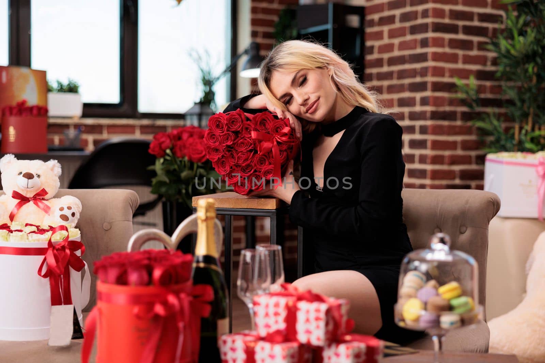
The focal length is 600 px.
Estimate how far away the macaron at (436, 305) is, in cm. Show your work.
Opposite edges: (425, 305), (449, 305)
Real size ≈ 3.3 cm
Apparent size = 449 - 425 = 24 px
Depth = focal length · real size / apparent size = 600 · 3.3 / 24 = 82.5 cm
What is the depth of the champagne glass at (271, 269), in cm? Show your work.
Opposite edges: (269, 244), (269, 291)
Real size ≈ 7.6 cm
Apparent size = 291 - 244 = 47 px
Depth = focal length · real size / apparent size = 600 · 7.6 / 47 = 97.0 cm
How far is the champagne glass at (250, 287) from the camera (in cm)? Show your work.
Opposite edges: (253, 248), (253, 329)
Real size ≈ 12.5 cm
Apparent size = 329 - 248 = 81 px
Depth = focal length · real size / apparent size = 600 · 12.5 / 81 = 92.6 cm
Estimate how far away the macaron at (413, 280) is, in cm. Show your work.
Opposite edges: (403, 279), (426, 279)
Real size ≈ 3.2 cm
Apparent size = 426 - 403 = 23 px
Depth = focal length · real size / apparent size = 600 · 3.2 / 23 = 83.5 cm
